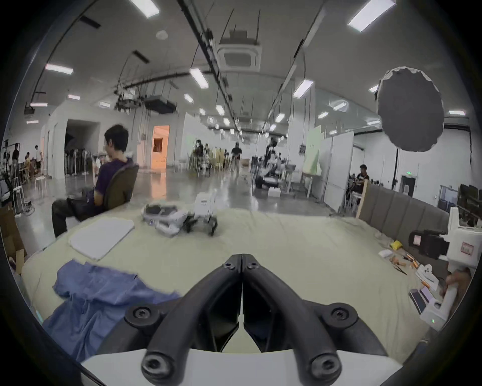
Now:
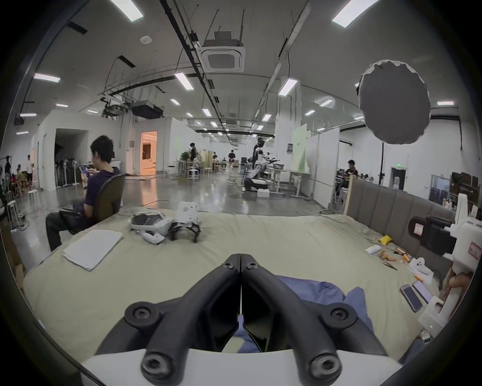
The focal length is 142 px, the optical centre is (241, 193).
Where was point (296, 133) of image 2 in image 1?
[309, 134]
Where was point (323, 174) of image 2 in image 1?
[335, 177]
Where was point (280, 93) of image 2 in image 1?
[294, 95]
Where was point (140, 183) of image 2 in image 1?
[150, 176]
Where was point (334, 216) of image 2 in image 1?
[347, 219]
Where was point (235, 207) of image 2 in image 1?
[245, 205]
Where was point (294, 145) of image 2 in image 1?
[306, 147]
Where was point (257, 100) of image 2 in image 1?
[271, 100]
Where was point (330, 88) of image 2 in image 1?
[344, 91]
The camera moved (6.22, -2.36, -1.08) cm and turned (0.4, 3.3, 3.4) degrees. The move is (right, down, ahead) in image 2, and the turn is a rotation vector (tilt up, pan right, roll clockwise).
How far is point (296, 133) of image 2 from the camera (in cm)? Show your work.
In image 1: (309, 134)
Lens distortion: too large to triangulate
Depth by eye: about 398.6 cm
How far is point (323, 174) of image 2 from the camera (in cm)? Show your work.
In image 1: (335, 177)
Lens distortion: too large to triangulate
Depth by eye: about 289.1 cm
